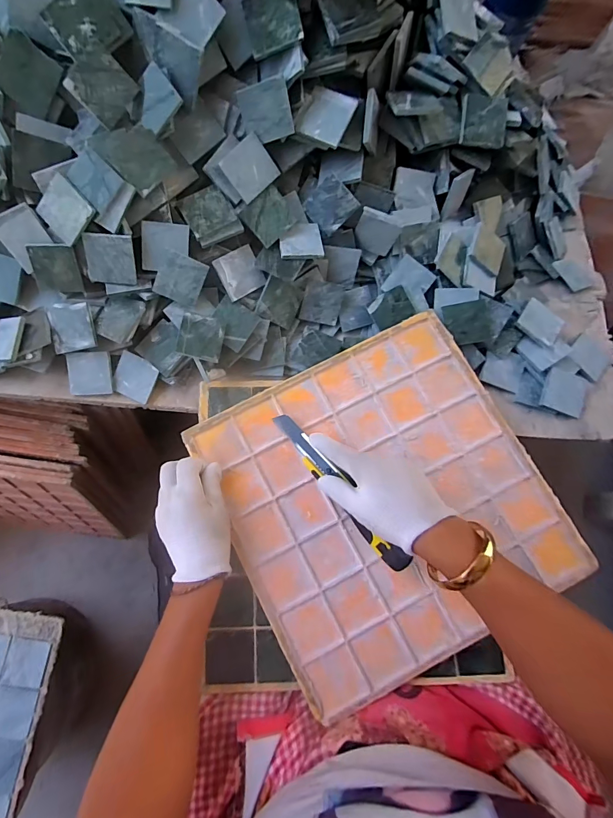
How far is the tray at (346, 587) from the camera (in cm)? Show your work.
Edges: (202, 396), (370, 700)
Real size ≈ 37.6 cm
Size in the image = sqrt((370 - 202)^2 + (700 - 396)^2) = 347 px
Focal length ≈ 380 px
Depth = focal length * real size / size in the image = 380 * 37.6 / 347 = 41.2 cm
